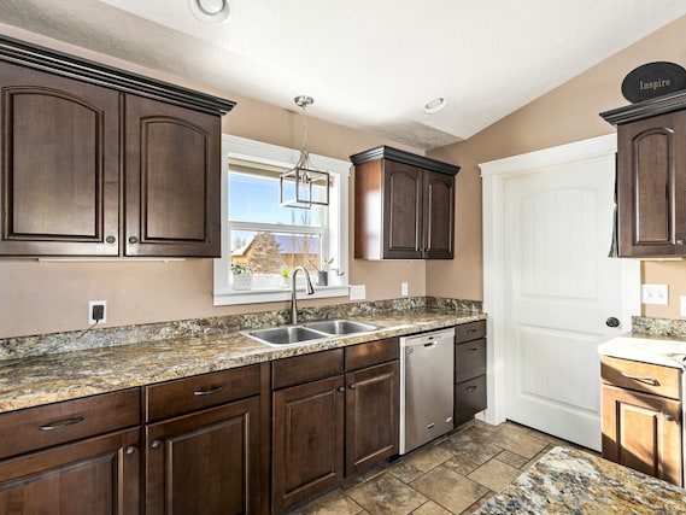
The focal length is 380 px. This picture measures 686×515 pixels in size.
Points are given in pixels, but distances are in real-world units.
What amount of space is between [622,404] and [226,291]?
2285 mm

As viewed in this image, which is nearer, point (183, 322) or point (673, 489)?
point (673, 489)

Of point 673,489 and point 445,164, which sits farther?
point 445,164

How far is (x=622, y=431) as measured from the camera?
2.02 metres

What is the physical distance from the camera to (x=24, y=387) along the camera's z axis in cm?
134

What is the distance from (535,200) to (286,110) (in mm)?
2070

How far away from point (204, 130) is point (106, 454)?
4.93 feet

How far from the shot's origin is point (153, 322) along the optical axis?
6.94ft

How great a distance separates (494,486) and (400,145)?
9.01 ft

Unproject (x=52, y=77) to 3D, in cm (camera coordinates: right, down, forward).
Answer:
(-119, -73, 155)

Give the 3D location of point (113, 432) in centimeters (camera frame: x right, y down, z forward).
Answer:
(-88, 67, 146)

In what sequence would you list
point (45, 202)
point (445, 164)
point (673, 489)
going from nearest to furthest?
point (673, 489)
point (45, 202)
point (445, 164)

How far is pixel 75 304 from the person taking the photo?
1887mm

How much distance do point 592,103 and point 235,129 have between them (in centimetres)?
248

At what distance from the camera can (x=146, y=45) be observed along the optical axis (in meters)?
1.93

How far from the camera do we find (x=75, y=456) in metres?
1.38

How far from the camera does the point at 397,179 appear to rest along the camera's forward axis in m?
2.95

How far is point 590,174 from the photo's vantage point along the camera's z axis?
2.80 meters

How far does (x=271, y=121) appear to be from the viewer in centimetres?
265

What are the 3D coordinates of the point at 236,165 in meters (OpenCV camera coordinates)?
(-0.71, -0.61, 2.55)

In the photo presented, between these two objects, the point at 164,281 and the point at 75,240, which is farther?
the point at 164,281

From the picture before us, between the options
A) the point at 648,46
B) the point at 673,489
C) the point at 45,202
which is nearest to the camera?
the point at 673,489

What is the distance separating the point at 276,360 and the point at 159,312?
2.49 feet
